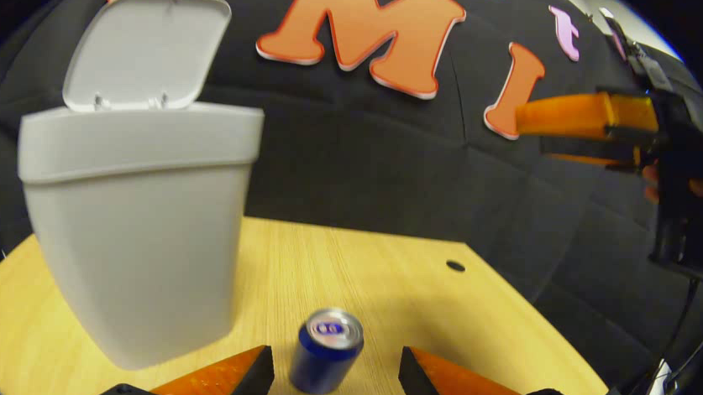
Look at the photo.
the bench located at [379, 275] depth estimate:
54 centimeters
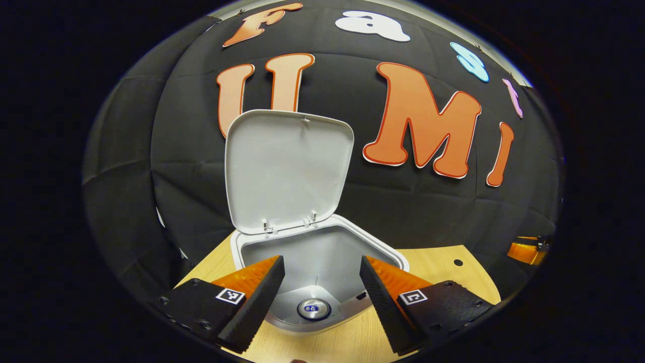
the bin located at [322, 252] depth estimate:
37 centimeters
